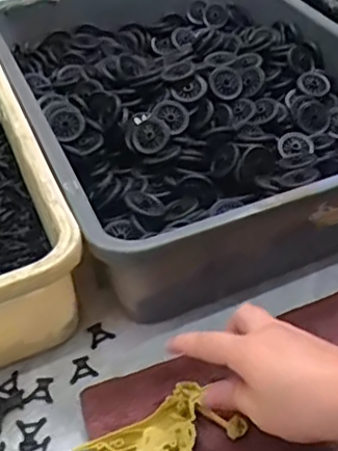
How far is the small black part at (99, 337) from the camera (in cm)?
49.5
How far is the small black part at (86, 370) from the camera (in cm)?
46.9
